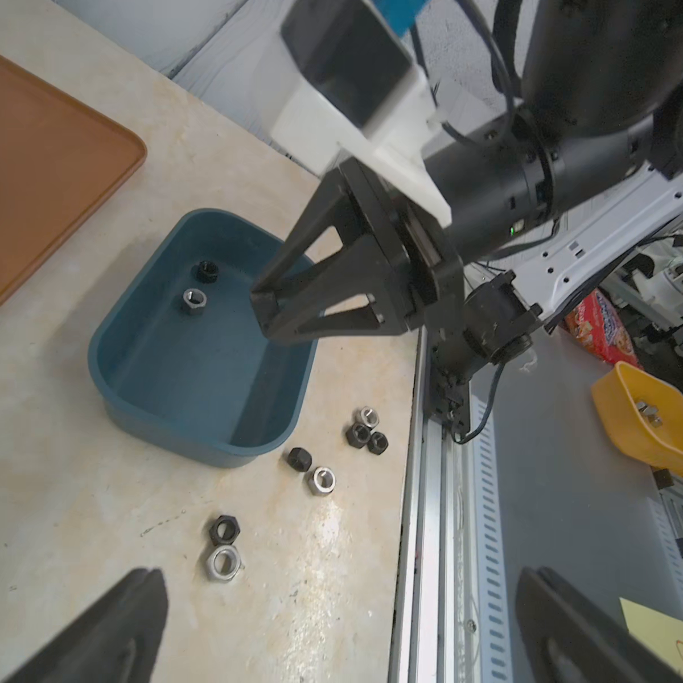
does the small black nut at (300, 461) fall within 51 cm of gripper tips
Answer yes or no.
Yes.

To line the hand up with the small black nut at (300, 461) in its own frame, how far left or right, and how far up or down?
2.7 cm left; 14.9 cm down.

